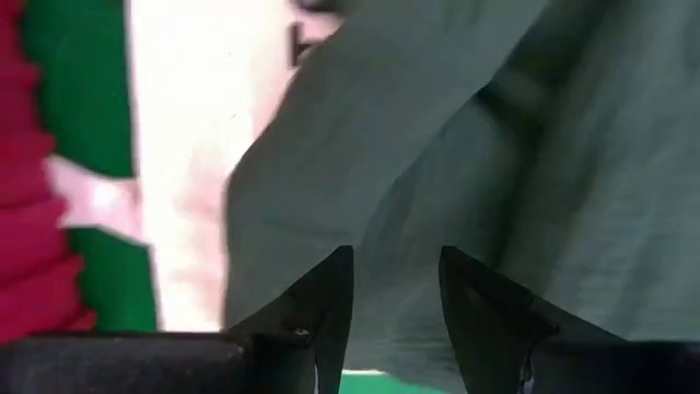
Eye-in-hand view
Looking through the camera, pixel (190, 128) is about 175 millimetres away.
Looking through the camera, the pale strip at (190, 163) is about 178 millimetres away.
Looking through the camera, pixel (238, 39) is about 167 millimetres away.
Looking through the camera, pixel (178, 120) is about 174 millimetres away.
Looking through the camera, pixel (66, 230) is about 191 millimetres away.
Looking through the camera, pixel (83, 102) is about 177 millimetres away.
